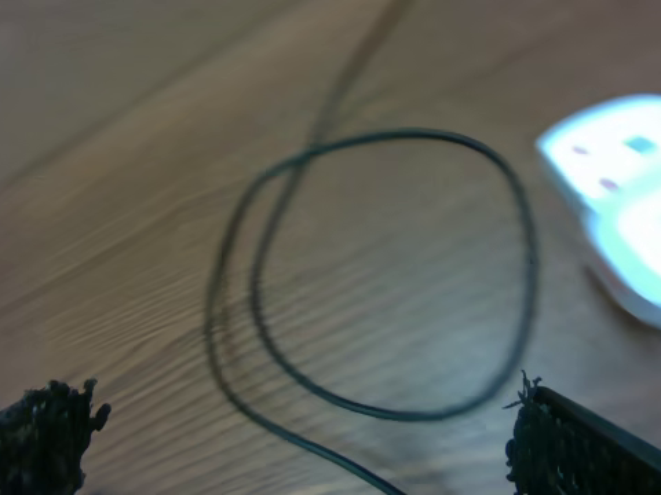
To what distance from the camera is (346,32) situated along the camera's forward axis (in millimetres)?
357

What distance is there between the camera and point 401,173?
28.7 cm

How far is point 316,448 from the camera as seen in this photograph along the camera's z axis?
0.242 meters

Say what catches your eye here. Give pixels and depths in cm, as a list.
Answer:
- white elongated power strip [654, 235]: 18.0 cm

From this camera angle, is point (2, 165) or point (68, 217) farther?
point (2, 165)

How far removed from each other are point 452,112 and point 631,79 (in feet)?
0.316

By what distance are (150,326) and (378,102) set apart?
9.02 inches

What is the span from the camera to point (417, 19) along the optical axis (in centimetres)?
33.3

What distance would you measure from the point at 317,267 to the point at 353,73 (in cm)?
15.6

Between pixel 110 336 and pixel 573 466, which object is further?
pixel 110 336

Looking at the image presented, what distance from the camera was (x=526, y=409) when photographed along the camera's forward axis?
0.095m

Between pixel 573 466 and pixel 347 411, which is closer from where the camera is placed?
pixel 573 466

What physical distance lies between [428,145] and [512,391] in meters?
0.154

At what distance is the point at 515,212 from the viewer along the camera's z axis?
9.87 inches

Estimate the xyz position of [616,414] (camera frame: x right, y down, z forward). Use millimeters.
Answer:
(125, 73, 201)

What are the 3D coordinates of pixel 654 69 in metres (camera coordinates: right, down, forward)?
(0.178, -0.098, 0.253)

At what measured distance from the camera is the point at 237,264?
309 mm

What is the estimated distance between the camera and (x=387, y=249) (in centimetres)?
27.1
